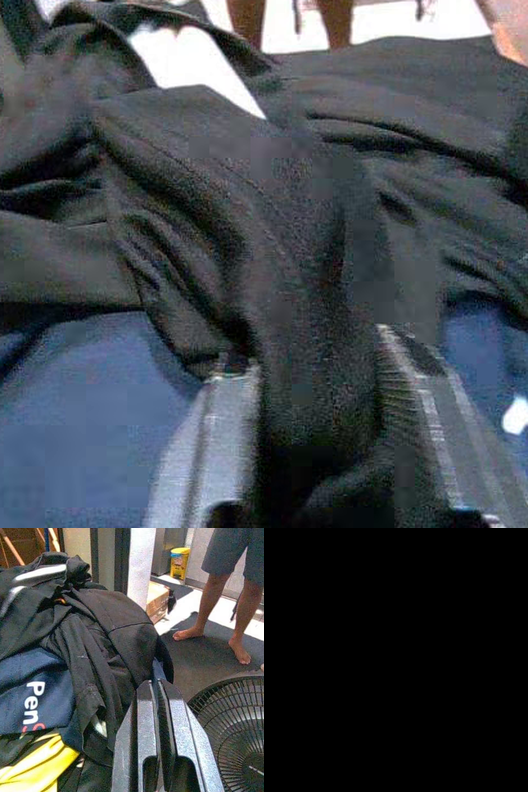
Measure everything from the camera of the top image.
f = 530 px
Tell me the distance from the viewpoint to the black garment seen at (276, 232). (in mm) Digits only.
100
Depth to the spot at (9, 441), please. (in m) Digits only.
0.123
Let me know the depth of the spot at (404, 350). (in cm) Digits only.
9.3
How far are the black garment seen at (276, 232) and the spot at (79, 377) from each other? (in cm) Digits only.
6.5
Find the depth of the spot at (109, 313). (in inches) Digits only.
5.6
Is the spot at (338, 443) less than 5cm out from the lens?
No
